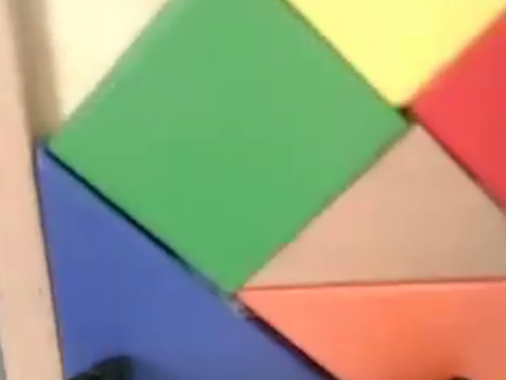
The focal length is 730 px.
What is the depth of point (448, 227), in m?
0.109
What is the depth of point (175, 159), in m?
0.104
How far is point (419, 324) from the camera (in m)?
0.116
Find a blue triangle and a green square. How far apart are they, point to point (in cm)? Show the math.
Blue triangle: at (152, 325), depth ≈ 11.8 cm
Green square: at (223, 115), depth ≈ 10.1 cm
Difference in the image plane ≈ 3.2 cm
Depth difference = 11.8 - 10.1 = 1.7 cm
Straight-line distance = sqrt(difference in the image plane^2 + depth difference^2) = sqrt(3.2^2 + 1.7^2) = 3.6 cm
